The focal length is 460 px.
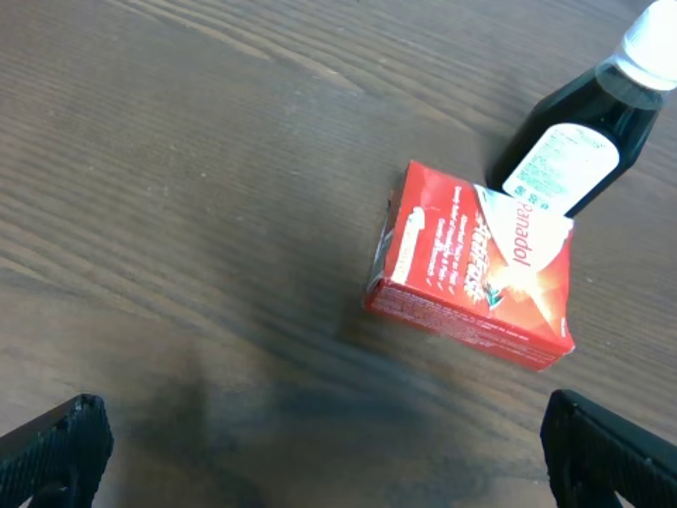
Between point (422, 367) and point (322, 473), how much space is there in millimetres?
63

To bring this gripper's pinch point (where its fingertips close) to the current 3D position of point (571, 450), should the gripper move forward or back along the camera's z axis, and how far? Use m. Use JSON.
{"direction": "back", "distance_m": 0.024}

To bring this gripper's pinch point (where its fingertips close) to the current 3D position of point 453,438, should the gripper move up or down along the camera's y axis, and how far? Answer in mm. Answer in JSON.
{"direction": "down", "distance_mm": 43}

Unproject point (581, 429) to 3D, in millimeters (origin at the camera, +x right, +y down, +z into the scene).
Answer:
(41, 29, 78)

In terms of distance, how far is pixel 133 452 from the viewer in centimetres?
16.4

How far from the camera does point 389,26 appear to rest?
13.14 inches

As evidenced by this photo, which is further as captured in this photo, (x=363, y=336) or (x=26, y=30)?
(x=26, y=30)

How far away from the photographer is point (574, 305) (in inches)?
9.53

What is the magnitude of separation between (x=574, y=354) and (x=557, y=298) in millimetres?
44

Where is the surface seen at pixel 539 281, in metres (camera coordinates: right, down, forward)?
(0.087, 0.012, 0.204)

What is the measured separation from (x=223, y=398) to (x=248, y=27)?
239mm

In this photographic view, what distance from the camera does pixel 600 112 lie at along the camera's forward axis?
0.665ft

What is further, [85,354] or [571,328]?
[571,328]

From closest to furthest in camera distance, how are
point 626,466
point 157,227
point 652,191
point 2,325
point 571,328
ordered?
point 626,466, point 2,325, point 157,227, point 571,328, point 652,191

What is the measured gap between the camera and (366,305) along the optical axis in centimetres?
21.2

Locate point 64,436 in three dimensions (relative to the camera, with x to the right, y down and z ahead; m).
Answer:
(-0.051, 0.034, 0.081)

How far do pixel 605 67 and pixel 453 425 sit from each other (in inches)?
6.52

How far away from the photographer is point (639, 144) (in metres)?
0.211

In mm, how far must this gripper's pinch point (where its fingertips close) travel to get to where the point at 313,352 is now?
104

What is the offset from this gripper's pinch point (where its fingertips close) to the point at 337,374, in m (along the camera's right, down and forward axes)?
(0.005, 0.018, 0.101)

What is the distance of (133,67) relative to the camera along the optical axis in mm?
259

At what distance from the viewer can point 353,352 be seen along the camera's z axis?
7.97 inches

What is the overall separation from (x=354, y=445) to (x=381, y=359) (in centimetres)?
3.9

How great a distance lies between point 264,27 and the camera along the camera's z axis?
11.89 inches

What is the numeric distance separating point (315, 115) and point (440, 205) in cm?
10.3

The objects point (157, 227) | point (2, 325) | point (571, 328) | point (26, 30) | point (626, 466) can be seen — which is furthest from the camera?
point (26, 30)

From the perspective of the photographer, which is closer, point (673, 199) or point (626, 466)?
point (626, 466)
